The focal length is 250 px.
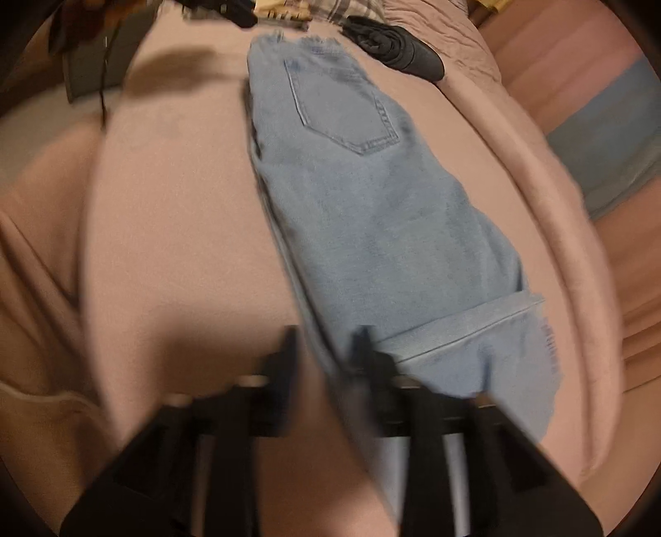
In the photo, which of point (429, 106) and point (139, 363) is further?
point (429, 106)

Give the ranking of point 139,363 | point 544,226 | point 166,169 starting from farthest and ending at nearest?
point 544,226
point 166,169
point 139,363

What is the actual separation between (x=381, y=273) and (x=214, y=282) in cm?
9.7

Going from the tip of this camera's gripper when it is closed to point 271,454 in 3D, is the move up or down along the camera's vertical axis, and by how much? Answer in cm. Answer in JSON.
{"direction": "down", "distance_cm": 6.6}

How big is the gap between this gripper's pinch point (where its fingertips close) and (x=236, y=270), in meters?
0.067

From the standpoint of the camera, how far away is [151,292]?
0.116 m

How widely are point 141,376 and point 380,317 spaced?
142mm

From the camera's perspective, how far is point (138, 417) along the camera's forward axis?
0.295 ft

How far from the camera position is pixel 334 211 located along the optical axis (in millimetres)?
154

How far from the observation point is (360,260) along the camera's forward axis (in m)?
0.147

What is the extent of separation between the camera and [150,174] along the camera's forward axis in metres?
0.133

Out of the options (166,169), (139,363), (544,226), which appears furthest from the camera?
(544,226)

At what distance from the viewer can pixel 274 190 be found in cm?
15.2

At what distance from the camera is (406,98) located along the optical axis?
34.9cm

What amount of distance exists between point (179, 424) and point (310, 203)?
133mm

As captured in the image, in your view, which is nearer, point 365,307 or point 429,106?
point 365,307

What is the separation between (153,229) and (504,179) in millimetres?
531

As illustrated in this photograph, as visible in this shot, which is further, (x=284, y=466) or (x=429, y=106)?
(x=429, y=106)

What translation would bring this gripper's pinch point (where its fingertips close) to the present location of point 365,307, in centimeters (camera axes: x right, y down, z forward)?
(1.7, -1.5, 0.9)

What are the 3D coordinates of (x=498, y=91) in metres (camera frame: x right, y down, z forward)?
(0.688, -0.735, 0.677)

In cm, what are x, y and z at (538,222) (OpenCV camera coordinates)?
(42.0, -9.4, 38.3)

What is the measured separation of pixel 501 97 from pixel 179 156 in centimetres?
111.8

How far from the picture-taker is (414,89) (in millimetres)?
388

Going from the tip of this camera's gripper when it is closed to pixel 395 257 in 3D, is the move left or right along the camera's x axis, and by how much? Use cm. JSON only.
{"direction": "right", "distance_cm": 3.9}

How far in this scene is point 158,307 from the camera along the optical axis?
11.5 cm

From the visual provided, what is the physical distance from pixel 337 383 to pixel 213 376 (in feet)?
0.224

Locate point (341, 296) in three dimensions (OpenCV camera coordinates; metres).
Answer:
(0.005, 0.015, 0.136)
